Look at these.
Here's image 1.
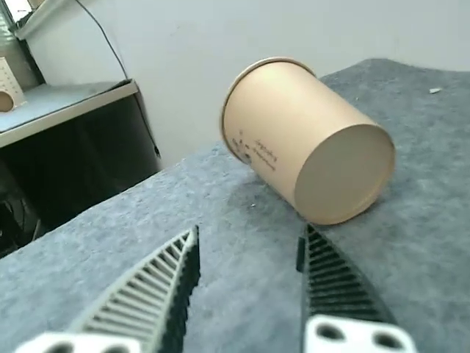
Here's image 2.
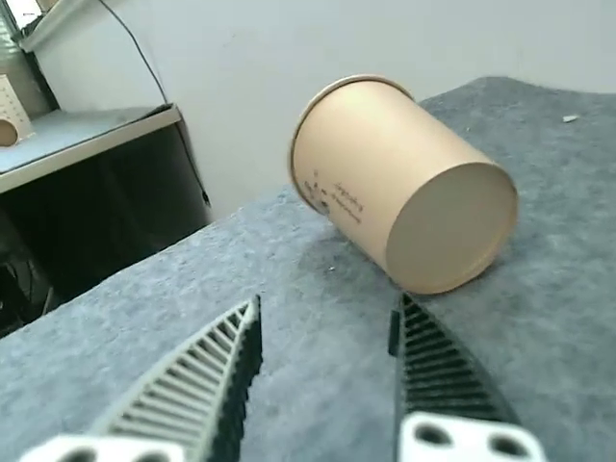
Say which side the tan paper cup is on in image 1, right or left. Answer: right
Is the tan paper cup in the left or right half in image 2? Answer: right
